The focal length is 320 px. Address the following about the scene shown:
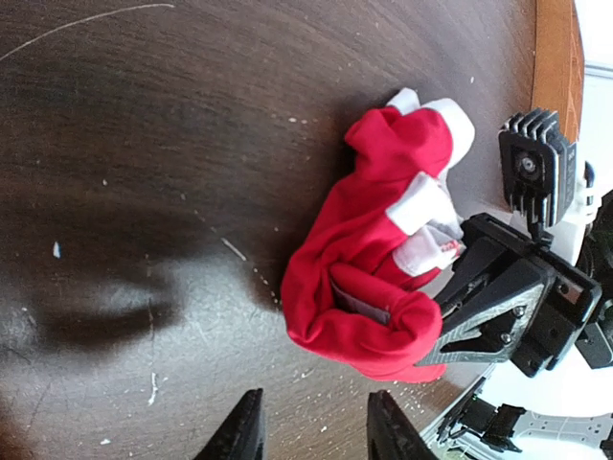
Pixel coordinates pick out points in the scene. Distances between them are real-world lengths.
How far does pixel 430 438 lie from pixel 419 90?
0.55 m

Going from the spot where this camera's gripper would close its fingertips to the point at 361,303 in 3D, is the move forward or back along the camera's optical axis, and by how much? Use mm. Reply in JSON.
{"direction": "forward", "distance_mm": 26}

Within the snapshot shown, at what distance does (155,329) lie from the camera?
0.324ft

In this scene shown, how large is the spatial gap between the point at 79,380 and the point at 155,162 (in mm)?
78

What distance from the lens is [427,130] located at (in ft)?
0.41

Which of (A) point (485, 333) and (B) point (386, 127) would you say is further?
(A) point (485, 333)

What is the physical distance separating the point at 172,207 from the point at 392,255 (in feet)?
0.28

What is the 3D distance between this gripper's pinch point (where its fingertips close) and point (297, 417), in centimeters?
9.4

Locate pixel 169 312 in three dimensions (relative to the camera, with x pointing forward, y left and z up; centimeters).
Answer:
(10.0, 5.0, -2.5)

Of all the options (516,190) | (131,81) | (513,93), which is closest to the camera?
(131,81)

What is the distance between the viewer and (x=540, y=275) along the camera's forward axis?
0.14 metres

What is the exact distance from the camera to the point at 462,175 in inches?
8.60

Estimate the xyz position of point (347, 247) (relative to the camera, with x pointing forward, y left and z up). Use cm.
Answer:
(12.2, -1.2, -0.3)

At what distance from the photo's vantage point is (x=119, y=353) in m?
0.09

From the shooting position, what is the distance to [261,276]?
0.12m

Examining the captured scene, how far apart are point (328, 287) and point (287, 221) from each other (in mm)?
30

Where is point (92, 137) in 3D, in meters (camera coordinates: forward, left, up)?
(0.070, 0.060, 0.028)

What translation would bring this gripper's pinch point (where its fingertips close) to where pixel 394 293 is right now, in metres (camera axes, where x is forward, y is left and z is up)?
(0.021, -0.028, 0.032)

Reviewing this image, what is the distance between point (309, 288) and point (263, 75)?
0.08m

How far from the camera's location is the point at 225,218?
0.11 m

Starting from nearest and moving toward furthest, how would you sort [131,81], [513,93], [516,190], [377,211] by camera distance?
[131,81] < [377,211] < [516,190] < [513,93]

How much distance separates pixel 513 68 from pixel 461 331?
0.27 m

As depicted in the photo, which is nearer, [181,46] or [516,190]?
[181,46]

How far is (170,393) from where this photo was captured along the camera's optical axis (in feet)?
0.36

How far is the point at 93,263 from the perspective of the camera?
7.9cm

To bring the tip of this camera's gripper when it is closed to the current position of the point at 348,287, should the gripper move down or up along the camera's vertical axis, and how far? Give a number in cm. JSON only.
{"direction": "up", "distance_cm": 3.4}

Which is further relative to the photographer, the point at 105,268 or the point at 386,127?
the point at 386,127
